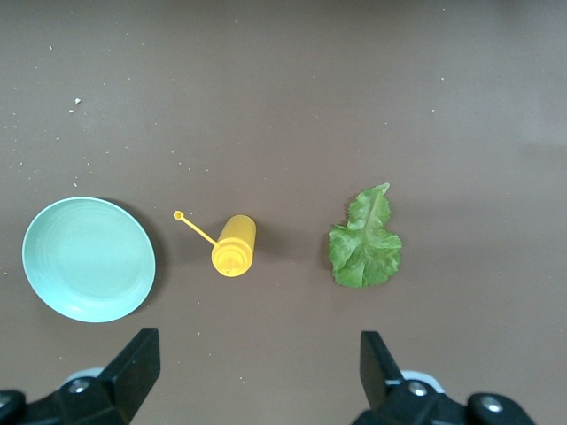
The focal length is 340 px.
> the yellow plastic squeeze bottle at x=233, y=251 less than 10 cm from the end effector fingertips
no
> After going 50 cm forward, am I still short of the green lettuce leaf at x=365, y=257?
no
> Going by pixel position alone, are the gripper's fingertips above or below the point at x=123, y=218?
below
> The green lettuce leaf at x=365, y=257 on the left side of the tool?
no
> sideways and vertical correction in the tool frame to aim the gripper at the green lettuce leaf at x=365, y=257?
13.8 cm right, 5.0 cm down
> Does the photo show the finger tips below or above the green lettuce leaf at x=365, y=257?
below
